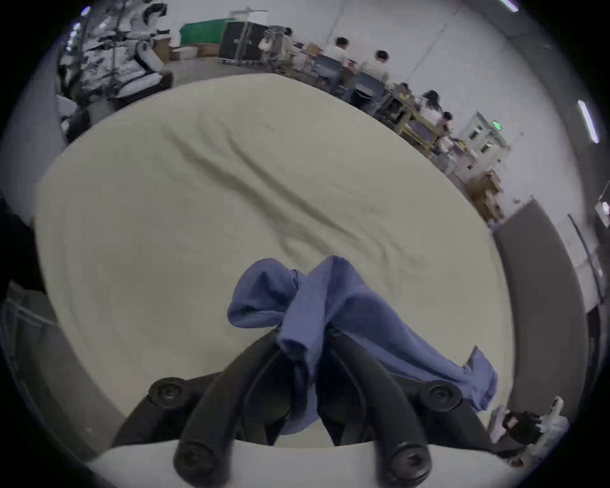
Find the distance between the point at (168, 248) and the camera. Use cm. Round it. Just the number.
19
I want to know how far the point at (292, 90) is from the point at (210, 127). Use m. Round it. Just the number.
0.65
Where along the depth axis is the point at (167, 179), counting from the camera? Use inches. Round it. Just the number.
9
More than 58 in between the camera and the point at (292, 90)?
no
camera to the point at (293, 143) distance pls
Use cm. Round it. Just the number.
40
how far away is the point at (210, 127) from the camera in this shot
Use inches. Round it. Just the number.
13
